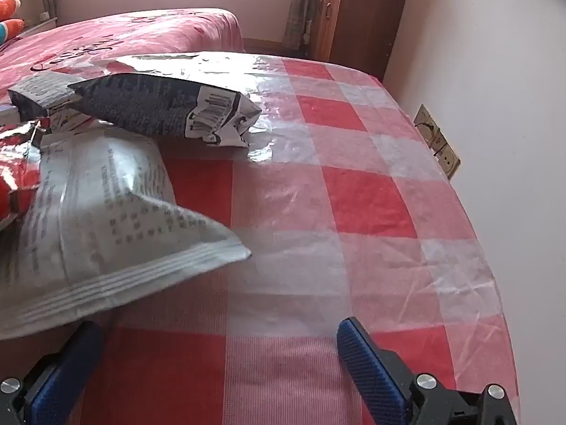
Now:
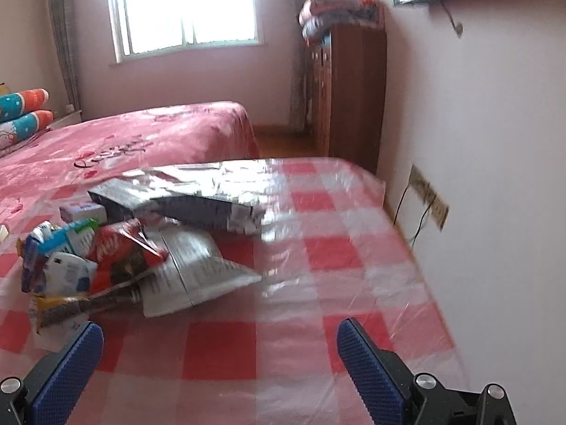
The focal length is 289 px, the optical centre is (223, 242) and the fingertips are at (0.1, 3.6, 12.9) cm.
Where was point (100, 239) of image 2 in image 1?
out of view
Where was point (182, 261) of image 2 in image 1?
[74, 203]
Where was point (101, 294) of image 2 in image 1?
out of view
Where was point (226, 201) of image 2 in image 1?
[190, 81]
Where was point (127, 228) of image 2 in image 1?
[0, 138]
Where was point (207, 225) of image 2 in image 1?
[151, 127]
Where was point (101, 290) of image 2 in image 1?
out of view
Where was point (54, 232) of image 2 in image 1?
out of view
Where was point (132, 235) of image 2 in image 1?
[0, 150]
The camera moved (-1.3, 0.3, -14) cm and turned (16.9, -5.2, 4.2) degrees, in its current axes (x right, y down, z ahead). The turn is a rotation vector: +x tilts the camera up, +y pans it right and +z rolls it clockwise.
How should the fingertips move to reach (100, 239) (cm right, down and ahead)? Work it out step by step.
Same point in image 1: out of view, so can't triangulate
Depth by eye ≈ 24.4 cm
Right of the camera ≈ -11.1 cm
Down from the camera ≈ -0.3 cm
Offset = (right, down, depth) − fingertips = (-11.1, -0.3, 24.4) − (0.1, 3.6, 12.9) = (-11.2, -3.9, 11.5) cm
Between the fingers? no
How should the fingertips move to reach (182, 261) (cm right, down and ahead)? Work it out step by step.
Same point in image 1: (74, 203)
Lens distortion: too large to triangulate
Depth by eye ≈ 24.3 cm
Right of the camera = (x − centre x) × depth ÷ focal length = (182 − 223) × 24.3 ÷ 289 = -3.4 cm
Down from the camera = (y − centre y) × depth ÷ focal length = (261 − 242) × 24.3 ÷ 289 = 1.6 cm
Offset = (right, down, depth) − fingertips = (-3.4, 1.6, 24.3) − (0.1, 3.6, 12.9) = (-3.5, -2.0, 11.4) cm
Between the fingers? no
